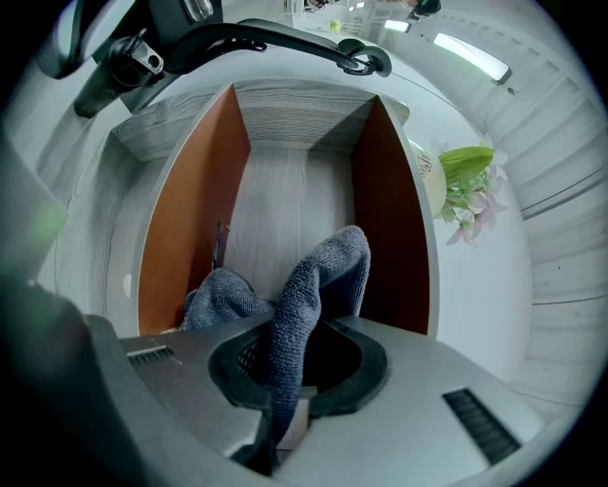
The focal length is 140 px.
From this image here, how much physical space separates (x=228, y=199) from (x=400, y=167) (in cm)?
22.6

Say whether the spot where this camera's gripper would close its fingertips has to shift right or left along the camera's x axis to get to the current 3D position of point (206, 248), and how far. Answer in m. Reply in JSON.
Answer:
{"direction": "left", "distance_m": 0.115}

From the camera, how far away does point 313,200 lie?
235mm

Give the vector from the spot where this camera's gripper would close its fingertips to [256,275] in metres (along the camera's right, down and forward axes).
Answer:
(-0.063, -0.002, 0.095)

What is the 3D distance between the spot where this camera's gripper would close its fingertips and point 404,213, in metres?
0.12

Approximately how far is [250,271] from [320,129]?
25.9cm

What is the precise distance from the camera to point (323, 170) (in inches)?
9.85

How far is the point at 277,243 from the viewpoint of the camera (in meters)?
0.21

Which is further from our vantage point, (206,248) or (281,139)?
(281,139)

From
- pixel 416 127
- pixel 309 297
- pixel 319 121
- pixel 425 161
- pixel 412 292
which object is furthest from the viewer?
pixel 416 127

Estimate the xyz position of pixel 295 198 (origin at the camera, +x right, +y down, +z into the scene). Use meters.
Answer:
(-0.015, -0.070, 0.234)

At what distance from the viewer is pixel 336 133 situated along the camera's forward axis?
216mm

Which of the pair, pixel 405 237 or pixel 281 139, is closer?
pixel 405 237

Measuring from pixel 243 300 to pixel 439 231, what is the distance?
0.30m

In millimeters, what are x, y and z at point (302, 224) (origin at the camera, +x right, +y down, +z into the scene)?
(-4, -26, 224)

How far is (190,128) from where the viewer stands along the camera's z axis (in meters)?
0.10

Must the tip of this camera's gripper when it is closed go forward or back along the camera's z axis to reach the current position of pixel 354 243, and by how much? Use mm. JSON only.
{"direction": "back", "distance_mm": 22}

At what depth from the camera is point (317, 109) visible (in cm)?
17.5

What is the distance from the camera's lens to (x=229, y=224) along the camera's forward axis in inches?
8.39

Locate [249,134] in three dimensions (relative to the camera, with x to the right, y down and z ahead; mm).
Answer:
(-102, -195, 221)

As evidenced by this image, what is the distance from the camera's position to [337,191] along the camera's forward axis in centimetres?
24.2

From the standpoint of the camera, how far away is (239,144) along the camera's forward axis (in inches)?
7.95

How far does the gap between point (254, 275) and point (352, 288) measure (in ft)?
0.51

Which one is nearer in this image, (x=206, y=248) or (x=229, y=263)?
(x=206, y=248)

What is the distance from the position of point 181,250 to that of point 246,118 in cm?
22.6

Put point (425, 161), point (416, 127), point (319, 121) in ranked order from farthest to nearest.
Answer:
point (416, 127)
point (319, 121)
point (425, 161)

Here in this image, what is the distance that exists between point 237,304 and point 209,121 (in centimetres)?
19.4
